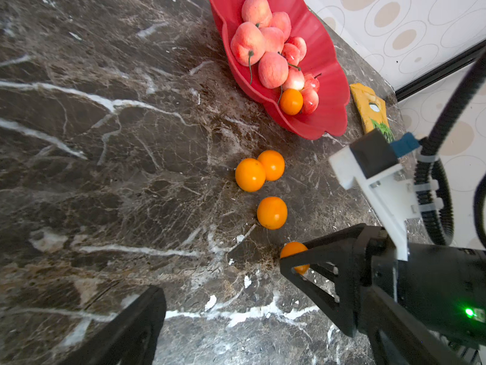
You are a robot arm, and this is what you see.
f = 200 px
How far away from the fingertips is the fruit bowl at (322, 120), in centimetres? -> 27.7 cm.
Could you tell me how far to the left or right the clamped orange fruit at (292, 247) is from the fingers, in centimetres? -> 3.0 cm to the right.
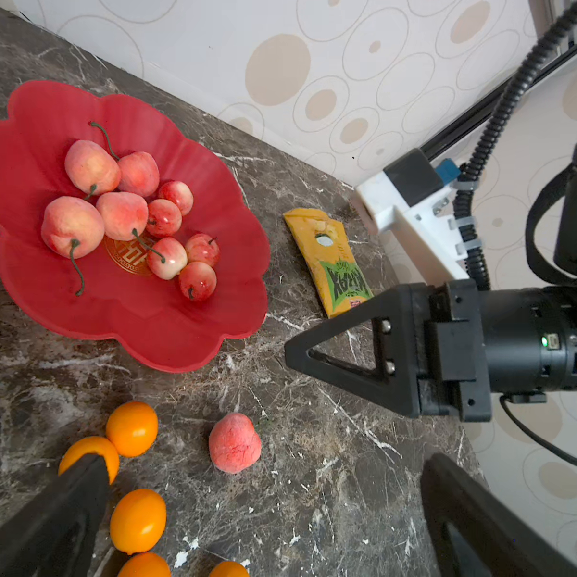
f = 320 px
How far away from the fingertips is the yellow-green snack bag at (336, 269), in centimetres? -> 43.8 cm.
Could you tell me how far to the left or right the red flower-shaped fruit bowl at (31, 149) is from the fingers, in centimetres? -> 17.5 cm to the left.
